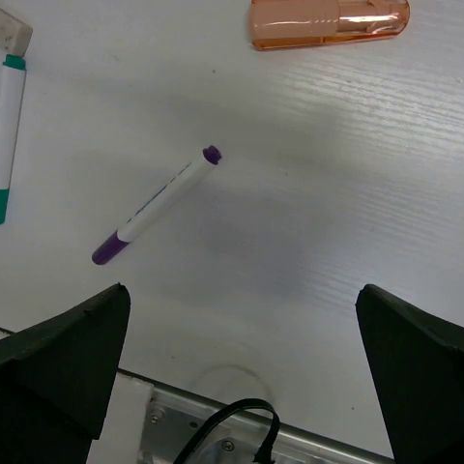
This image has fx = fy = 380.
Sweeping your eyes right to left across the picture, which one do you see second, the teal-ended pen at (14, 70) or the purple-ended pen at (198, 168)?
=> The teal-ended pen
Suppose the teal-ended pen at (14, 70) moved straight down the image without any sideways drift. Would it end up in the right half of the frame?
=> No
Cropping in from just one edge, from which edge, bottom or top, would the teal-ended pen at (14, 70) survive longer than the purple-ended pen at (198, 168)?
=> Bottom
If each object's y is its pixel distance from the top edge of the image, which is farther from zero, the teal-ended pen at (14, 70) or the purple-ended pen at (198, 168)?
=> The purple-ended pen
